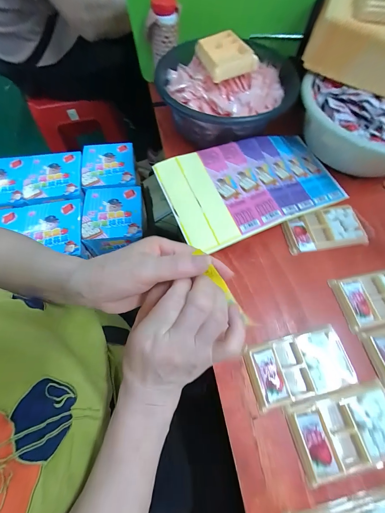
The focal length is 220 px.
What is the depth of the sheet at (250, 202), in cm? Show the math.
Edges: (172, 213), (315, 156)
True size: about 27.2 cm
Apparent size = sqrt((315 - 172)^2 + (213 - 156)^2) = 154 px
Depth = focal length * true size / apparent size = 220 * 27.2 / 154 = 38.9 cm
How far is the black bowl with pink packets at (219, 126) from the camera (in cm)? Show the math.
Edges: (155, 86), (300, 86)
True size: about 29.3 cm
Apparent size = 300 - 155 = 145 px
Depth = focal length * true size / apparent size = 220 * 29.3 / 145 = 44.5 cm
